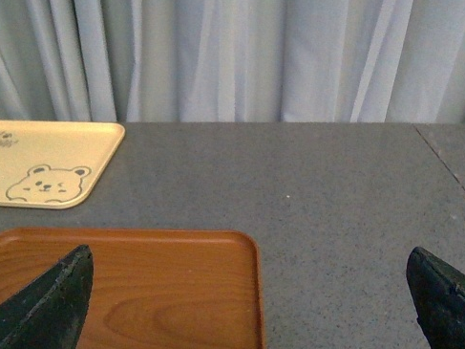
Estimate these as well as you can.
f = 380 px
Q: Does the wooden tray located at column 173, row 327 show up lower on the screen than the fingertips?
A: yes
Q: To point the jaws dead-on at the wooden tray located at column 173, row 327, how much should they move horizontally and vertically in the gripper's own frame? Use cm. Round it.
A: 5cm left / 23cm down
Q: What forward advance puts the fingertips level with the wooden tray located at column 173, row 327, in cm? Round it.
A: 15cm
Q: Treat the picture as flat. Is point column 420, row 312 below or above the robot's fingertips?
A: below
